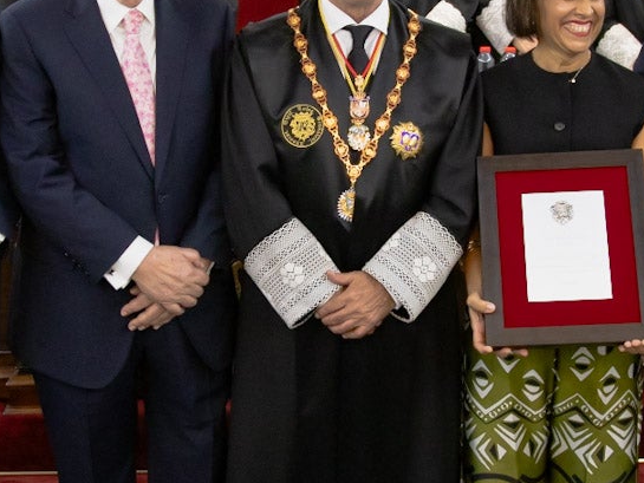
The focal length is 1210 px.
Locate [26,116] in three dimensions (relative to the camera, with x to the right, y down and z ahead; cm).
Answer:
(-55, -23, 223)

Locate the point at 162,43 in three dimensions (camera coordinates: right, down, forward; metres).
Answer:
(-0.30, -0.38, 2.27)

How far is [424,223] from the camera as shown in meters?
2.25

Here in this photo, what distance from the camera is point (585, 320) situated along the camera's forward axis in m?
2.22

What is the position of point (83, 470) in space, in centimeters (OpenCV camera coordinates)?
(-46, 44, 235)

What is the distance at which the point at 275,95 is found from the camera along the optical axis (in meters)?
2.26

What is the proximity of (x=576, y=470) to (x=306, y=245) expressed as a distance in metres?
0.70

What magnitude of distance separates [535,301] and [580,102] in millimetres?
389

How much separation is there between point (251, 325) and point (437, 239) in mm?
396

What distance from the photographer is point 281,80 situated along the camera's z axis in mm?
2267

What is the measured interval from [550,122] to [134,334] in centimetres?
88

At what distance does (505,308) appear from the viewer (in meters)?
2.23

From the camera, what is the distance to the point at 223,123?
228cm

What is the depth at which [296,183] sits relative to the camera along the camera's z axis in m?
2.28

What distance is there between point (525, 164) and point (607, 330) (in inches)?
13.2

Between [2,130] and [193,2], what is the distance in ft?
1.46

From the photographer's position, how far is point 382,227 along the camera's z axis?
7.48ft

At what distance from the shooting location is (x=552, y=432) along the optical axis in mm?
2396
